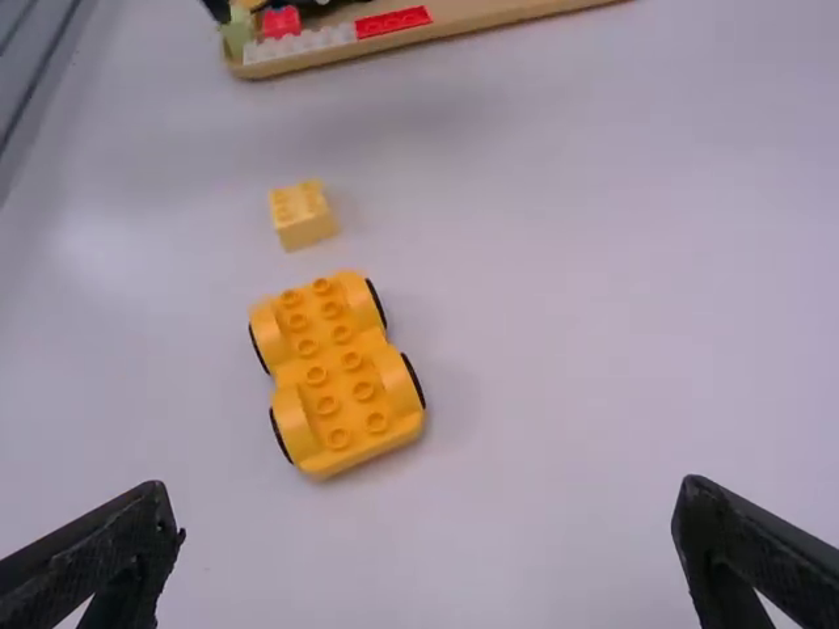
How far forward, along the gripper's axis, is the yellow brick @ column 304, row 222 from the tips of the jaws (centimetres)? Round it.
21 centimetres.
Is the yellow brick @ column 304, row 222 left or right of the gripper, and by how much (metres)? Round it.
0.07 metres left.
